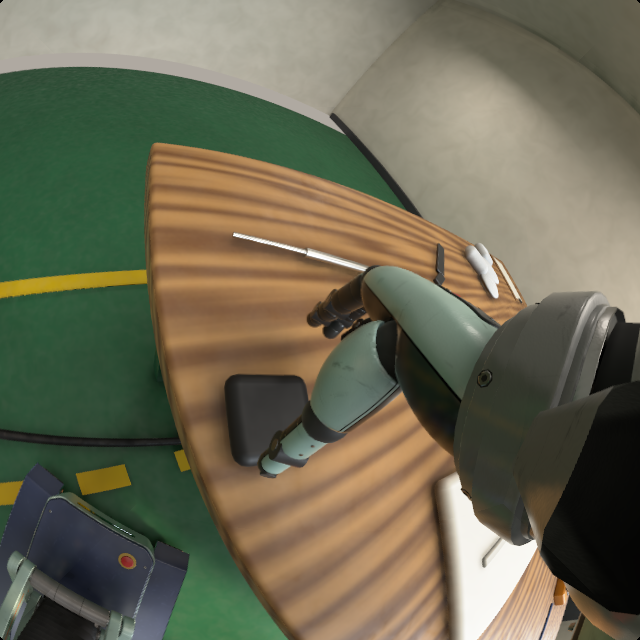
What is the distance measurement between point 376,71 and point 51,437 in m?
5.93

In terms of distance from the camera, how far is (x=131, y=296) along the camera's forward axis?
88.8cm

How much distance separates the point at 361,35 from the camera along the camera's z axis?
2.75m

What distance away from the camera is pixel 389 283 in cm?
10.6

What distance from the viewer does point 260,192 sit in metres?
0.35

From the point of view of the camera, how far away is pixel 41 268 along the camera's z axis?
0.66 m

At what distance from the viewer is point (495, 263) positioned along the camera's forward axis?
1.40m

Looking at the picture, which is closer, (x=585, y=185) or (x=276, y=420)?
(x=276, y=420)

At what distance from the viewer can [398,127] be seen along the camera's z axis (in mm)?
3361

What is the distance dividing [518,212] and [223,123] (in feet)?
10.78

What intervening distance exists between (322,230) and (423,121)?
4.13m

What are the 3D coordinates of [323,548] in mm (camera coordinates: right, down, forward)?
(3, 187, 167)

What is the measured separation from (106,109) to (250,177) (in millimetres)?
2296

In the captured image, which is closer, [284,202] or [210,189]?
[210,189]

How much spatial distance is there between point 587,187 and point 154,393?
4006mm

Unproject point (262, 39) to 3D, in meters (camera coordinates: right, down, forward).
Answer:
(-0.873, -4.258, 2.469)

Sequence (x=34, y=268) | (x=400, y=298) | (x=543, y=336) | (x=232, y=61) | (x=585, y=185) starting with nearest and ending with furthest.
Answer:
(x=543, y=336), (x=400, y=298), (x=34, y=268), (x=585, y=185), (x=232, y=61)

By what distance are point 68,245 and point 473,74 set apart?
15.559 feet

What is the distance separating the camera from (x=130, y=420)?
2.291ft

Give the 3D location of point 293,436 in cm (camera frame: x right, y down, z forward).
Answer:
(-1.2, 5.4, 11.7)

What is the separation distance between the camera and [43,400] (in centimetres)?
52.2

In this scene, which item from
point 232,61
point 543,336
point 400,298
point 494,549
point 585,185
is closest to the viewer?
point 543,336

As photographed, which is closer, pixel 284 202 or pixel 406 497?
pixel 406 497
